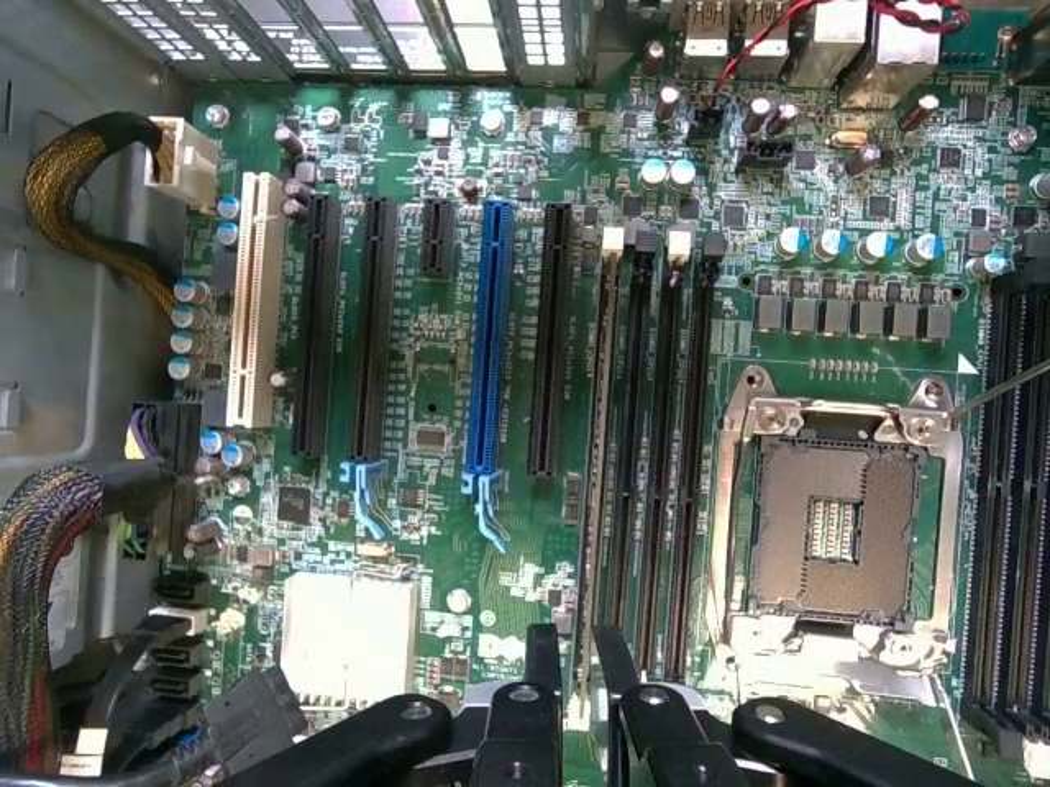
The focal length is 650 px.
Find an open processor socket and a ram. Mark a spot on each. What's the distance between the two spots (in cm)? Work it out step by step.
Open processor socket: pixel (829, 518), depth ~ 21.1 cm
Ram: pixel (593, 494), depth ~ 21.6 cm
Offset across the image ~ 7.8 cm
Depth offset = 21.6 - 21.1 = 0.5 cm
Total distance = sqrt(offset across the image**2 + depth offset**2) = sqrt(7.8**2 + 0.5**2) = 7.8 cm
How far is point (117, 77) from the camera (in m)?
0.208
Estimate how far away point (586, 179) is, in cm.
22.0
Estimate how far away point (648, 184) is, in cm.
21.2
